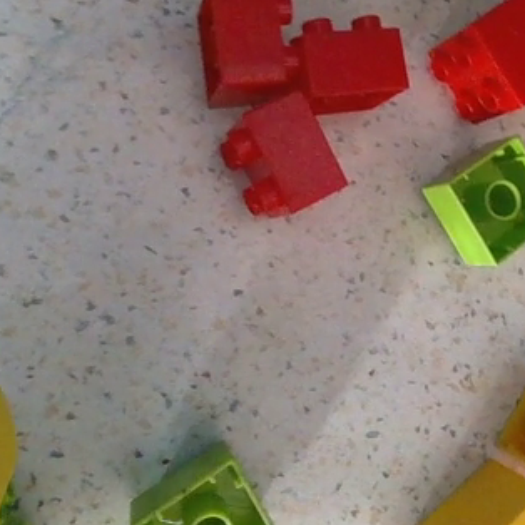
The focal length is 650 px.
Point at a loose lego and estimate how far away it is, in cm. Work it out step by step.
Location: (283, 154)
Edge pixels: (254, 108), (304, 208)
Span in pixels = √((304 - 254)² + (208 - 108)²) = 112 px
Actual span ≈ 3.1 cm
Distance = focal length · actual span / span in pixels = 650 · 3.1 / 112 = 18.0 cm
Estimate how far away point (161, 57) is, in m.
0.207
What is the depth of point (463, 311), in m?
0.228
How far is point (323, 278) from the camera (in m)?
0.215
